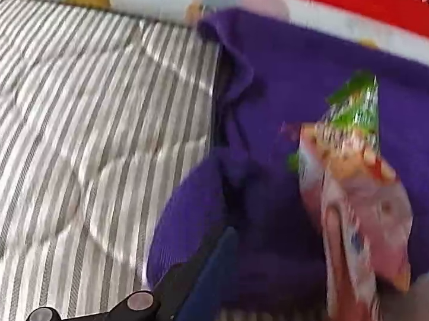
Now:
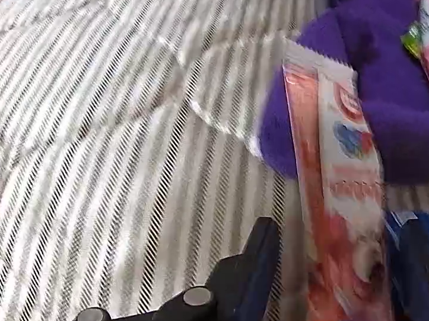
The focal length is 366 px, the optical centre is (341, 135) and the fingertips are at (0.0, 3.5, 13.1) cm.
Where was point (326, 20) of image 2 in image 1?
[208, 166]
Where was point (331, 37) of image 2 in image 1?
[212, 183]
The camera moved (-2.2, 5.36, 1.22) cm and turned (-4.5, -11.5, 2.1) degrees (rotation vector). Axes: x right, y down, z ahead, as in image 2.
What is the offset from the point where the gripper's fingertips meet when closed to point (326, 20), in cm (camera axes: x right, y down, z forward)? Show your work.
Same point in image 1: (208, 166)
Lens distortion: small
Without the rotation = (208, 166) rotated by (4.5, 11.5, -2.1) degrees = (287, 140)
Shift in y = 140 - 20 = 120 px
Pixels from centre = 140 - 135 = 5 px
Depth = (focal length · move down - pixels from centre · move ahead) / shift = (366 · 5.36 - 5 · 1.22) / 120 = (1961.76 - 6.1) / 120 = 1955.66 / 120 = 16.3 cm
Right of the camera ≈ -0.7 cm
Down from the camera ≈ -5.3 cm
From the fingertips = (right, down, depth) - fingertips = (-0.7, -5.3, 16.3) - (0.0, 3.5, 13.1) = (-0.7, -8.8, 3.2) cm
Between the fingers? no
